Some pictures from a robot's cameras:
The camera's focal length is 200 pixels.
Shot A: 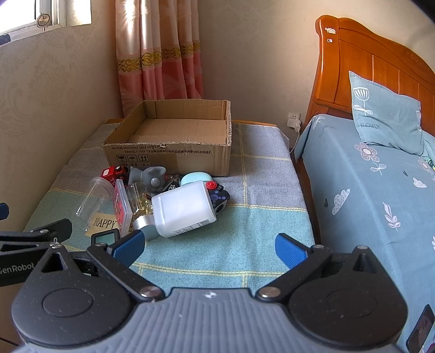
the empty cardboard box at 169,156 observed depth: 0.367m
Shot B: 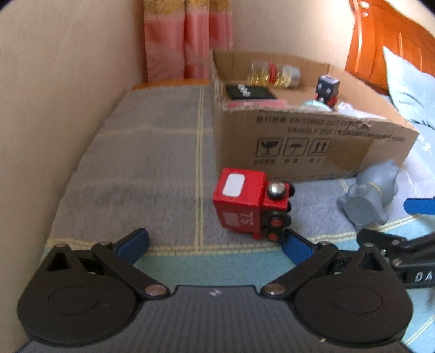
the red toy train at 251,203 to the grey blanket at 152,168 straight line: 0.116m
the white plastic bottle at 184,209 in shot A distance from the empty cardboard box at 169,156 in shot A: 0.129m
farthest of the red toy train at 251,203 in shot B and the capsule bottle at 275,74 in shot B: The capsule bottle
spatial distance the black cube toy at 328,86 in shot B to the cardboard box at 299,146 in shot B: 0.183m
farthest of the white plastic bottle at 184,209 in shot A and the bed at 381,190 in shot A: The bed
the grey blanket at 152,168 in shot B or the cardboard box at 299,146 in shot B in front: The cardboard box
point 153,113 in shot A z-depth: 0.556m
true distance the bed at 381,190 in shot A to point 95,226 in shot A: 0.860m
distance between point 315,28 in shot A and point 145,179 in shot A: 1.212m
